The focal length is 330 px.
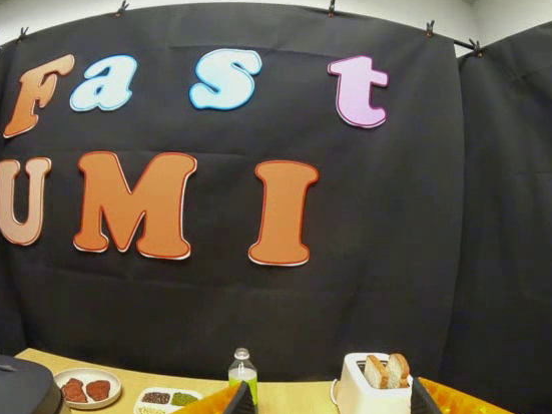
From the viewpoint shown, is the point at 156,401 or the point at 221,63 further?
the point at 221,63

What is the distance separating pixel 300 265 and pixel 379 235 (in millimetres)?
248

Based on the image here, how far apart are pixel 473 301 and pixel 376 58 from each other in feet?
3.028

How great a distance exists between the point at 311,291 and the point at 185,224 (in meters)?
0.401

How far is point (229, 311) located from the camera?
833mm

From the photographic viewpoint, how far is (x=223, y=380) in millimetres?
813

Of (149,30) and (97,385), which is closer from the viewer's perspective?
(97,385)

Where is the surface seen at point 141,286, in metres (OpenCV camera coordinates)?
(-0.386, 0.237, 0.819)

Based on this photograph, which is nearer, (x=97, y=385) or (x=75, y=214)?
(x=97, y=385)

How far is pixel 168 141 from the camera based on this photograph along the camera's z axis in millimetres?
847

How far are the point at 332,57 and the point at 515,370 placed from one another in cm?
115.4

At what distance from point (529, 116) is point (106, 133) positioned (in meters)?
1.234

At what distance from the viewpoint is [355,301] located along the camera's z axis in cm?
85.5

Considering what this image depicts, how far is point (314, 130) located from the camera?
88.0 cm

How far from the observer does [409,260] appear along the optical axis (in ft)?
2.849

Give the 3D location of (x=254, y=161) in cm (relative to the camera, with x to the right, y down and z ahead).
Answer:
(-5.9, -13.9, 86.2)

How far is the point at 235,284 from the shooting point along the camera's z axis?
83.8 cm

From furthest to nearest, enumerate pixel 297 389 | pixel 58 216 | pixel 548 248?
pixel 58 216 > pixel 297 389 > pixel 548 248

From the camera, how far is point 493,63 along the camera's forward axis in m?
0.838

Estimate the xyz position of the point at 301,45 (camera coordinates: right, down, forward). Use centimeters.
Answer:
(5.5, -58.6, 89.8)

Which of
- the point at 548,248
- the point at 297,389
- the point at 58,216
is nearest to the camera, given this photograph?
the point at 548,248

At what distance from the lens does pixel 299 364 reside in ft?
2.729

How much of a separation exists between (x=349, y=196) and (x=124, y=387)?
0.872m
